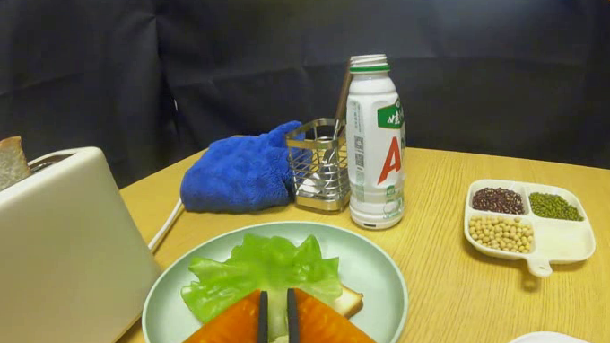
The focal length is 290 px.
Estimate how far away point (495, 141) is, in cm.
41.9
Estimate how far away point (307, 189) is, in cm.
34.4
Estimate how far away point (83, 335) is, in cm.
14.9
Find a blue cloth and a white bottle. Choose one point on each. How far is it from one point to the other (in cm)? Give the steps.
Blue cloth: pixel (239, 171), depth: about 37.0 cm
White bottle: pixel (376, 144), depth: about 24.8 cm
Offset in the image plane: about 13.7 cm
Depth offset = 37.0 - 24.8 = 12.2 cm
Straight-line distance = sqrt(offset in the image plane^2 + depth offset^2) = sqrt(13.7^2 + 12.2^2) = 18.3 cm
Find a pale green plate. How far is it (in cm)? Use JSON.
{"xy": [383, 283], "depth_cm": 19.5}
